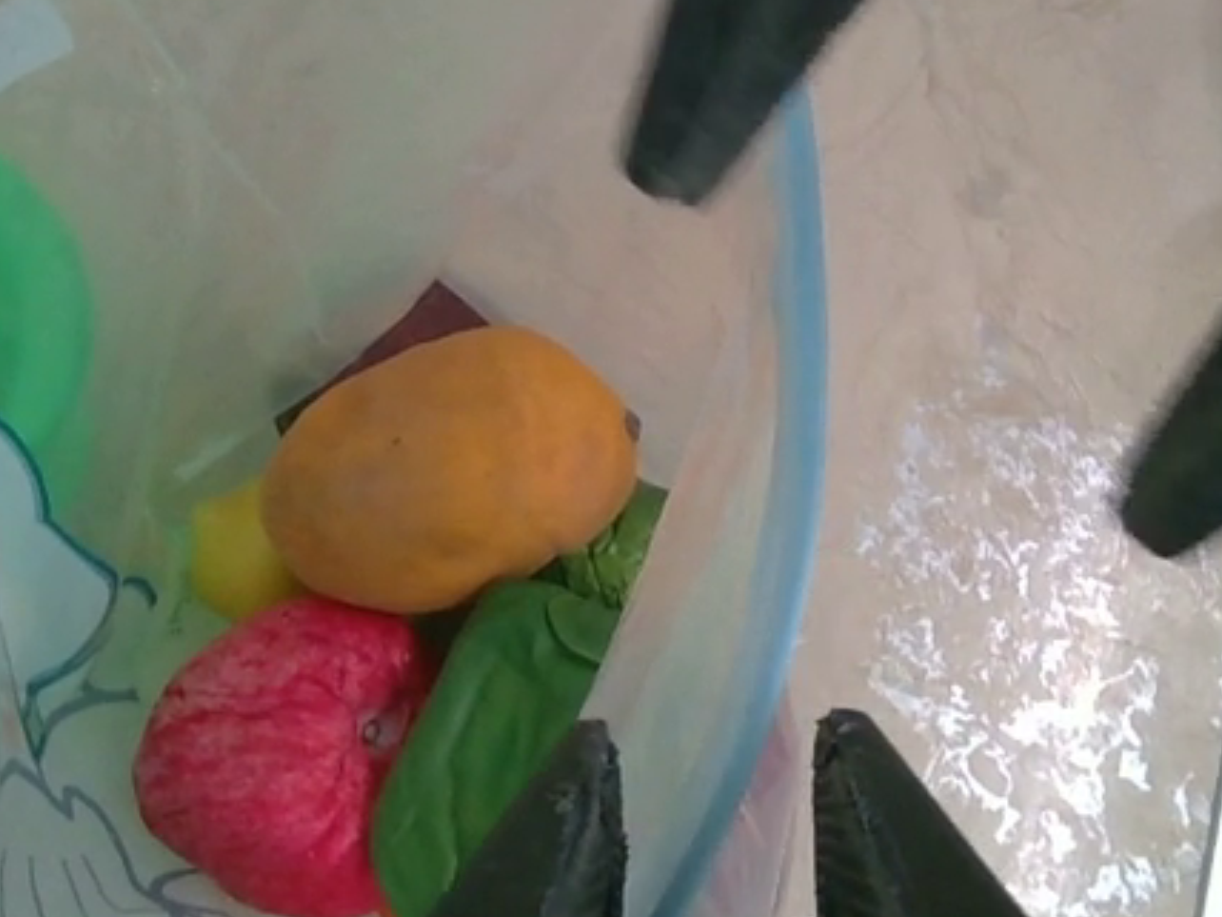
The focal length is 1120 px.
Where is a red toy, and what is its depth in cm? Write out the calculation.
Pixel: (275, 732)
Edges: (242, 900), (313, 597)
Size in the image = √((313 - 242)² + (900 - 597)²) = 311 px
Physical size ≈ 6.7 cm
Distance = focal length × physical size / size in the image = 1120 × 6.7 / 311 = 24.1 cm
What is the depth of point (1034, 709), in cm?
35.1
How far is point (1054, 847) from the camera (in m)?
0.337
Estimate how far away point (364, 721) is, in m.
0.249
